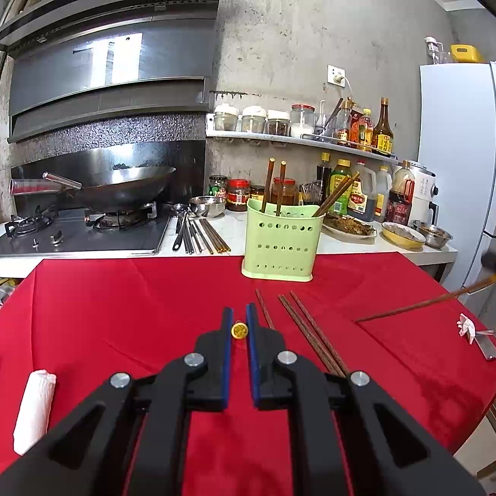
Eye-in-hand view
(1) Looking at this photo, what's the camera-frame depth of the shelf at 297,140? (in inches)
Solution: ~28.0 in.
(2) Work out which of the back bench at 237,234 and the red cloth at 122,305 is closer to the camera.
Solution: The red cloth.
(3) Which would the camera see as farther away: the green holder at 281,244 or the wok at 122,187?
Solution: The wok.
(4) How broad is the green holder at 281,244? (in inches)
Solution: ~5.2 in.
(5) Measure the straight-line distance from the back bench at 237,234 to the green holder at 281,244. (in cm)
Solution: ~26.5 cm.
